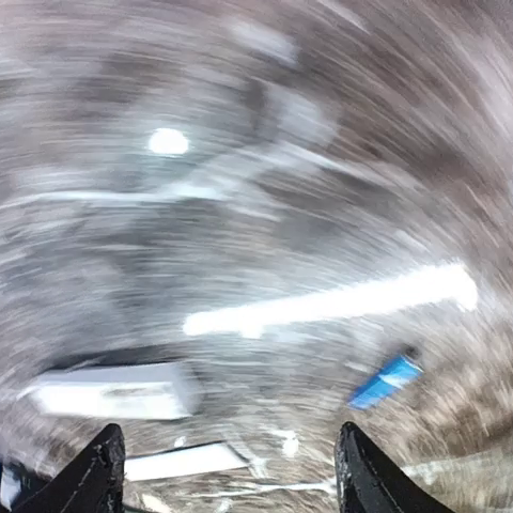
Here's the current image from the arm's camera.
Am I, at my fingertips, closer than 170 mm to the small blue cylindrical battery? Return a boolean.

True

